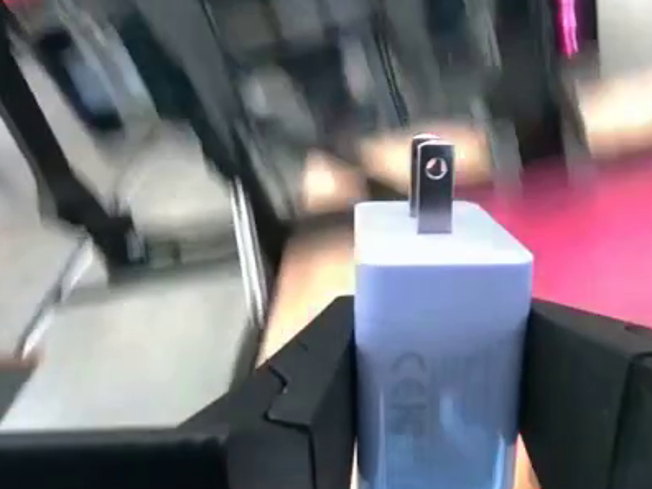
How far away from the viewer does the lavender-white plug block located at 440,353 sit? Round it.

3in

Can you tell if point 499,88 is more than 48in away from the camera?
a: No
b: Yes

a

Can you see whether point 590,153 or point 465,326 is farther from the camera?
a: point 590,153
b: point 465,326

a

At what distance from the camera does point 232,249 appear?
a: 32in
b: 90in
c: 45in
d: 63in

a

Which of point 318,400 and point 83,391 is the camera farther from?
a: point 83,391
b: point 318,400

a

Distance between point 646,43 and the lavender-white plug block located at 440,353 please
a: 106in
b: 57in

a

Please report the distance between the lens and point 646,43.
a: 86in
b: 161in

a

